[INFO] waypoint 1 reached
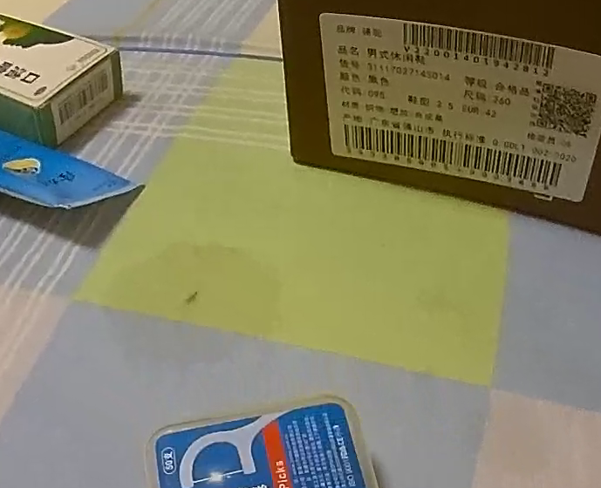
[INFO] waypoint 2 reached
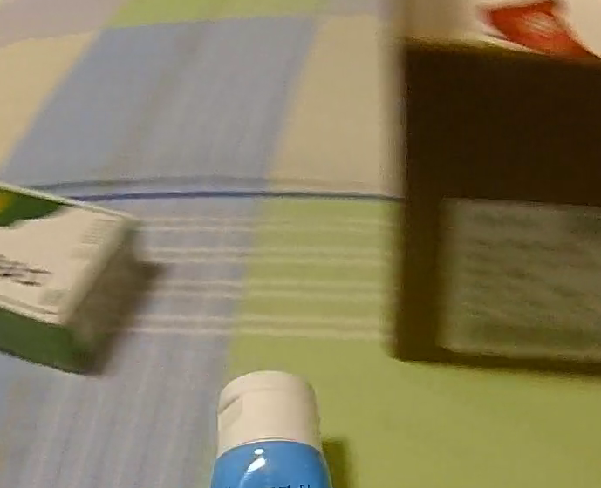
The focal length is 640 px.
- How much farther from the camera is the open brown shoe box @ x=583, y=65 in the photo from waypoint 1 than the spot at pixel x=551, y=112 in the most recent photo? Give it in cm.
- 6 cm
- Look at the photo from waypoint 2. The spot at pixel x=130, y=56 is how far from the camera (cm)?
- 39 cm
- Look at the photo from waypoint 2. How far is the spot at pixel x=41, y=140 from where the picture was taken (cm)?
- 33 cm
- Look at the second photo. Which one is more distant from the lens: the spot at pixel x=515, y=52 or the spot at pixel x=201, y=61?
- the spot at pixel x=201, y=61
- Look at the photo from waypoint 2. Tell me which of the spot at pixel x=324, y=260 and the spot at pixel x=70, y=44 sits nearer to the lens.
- the spot at pixel x=324, y=260
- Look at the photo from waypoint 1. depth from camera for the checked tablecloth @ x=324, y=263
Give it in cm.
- 24 cm
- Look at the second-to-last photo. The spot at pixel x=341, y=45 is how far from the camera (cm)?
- 23 cm
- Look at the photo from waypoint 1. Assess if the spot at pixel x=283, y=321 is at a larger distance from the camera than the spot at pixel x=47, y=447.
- yep
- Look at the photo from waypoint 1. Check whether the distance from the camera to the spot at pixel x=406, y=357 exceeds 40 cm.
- nope
